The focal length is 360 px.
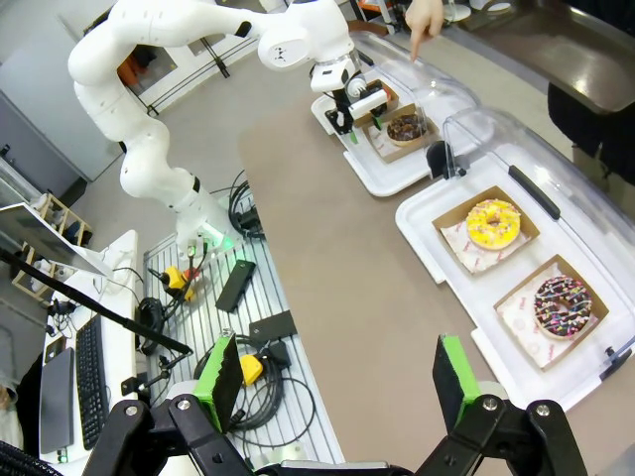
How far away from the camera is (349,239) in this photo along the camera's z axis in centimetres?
70.1

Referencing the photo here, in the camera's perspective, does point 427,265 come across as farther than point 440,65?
No

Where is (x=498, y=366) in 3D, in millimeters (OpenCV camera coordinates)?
(253, 170, 443)

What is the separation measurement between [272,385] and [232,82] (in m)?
3.551

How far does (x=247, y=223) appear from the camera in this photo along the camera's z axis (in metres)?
1.037

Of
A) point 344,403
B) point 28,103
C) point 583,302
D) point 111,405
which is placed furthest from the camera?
point 28,103

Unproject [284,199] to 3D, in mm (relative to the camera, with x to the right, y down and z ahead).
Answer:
(-80, -108, 841)

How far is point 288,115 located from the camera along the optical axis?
1039 millimetres

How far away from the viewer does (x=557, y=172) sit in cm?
56.6

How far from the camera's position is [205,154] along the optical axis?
2.875 meters

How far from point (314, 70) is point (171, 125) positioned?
3.522 metres

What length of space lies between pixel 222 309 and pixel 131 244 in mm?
545

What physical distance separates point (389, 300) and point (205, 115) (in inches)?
130.23

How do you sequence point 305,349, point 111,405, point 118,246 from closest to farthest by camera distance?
point 305,349, point 111,405, point 118,246

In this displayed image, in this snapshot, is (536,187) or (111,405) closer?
(536,187)

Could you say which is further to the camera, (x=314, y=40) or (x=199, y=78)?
(x=199, y=78)

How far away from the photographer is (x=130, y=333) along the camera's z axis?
95.3 centimetres

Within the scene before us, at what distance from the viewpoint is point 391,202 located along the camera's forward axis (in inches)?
27.80

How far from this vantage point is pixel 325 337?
60.9 cm

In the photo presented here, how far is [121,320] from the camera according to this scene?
62.4cm

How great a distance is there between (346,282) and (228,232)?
1.696 feet

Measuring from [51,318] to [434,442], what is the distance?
141.4cm

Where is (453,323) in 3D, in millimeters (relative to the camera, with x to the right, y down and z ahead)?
(213, 123, 530)
